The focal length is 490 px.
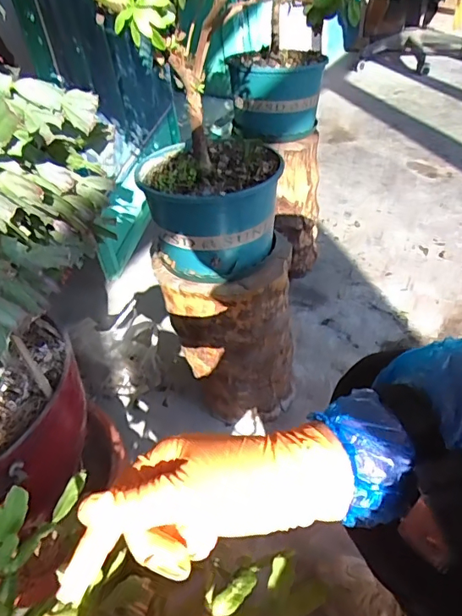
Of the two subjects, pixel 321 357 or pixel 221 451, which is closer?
pixel 221 451

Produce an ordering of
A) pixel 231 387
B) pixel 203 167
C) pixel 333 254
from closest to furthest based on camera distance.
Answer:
pixel 203 167
pixel 231 387
pixel 333 254

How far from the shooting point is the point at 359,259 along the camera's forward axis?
1226mm

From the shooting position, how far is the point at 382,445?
278mm

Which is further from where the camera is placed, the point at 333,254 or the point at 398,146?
the point at 398,146

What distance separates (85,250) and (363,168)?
1298mm

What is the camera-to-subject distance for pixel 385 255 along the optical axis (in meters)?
1.23

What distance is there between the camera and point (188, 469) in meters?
0.27

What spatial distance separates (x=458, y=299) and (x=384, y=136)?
933mm

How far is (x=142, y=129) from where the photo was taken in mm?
1291

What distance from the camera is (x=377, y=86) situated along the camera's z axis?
2.26 metres

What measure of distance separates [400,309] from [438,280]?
151 millimetres

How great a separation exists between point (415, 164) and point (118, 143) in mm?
973

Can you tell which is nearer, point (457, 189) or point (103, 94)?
point (103, 94)

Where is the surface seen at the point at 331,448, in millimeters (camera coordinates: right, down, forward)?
(58, 81, 280)

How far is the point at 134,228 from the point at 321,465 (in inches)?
43.36

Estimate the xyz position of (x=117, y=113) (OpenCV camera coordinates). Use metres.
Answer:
(-0.268, -0.457, 1.141)

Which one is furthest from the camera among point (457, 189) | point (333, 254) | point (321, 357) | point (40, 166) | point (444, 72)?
point (444, 72)

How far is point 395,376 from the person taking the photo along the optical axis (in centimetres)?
33.1

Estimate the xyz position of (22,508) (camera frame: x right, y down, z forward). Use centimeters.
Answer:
(-16.6, 16.0, 38.7)

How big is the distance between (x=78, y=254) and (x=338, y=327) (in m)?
0.65

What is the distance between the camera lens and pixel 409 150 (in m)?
1.67

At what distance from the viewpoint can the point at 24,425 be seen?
1.918ft
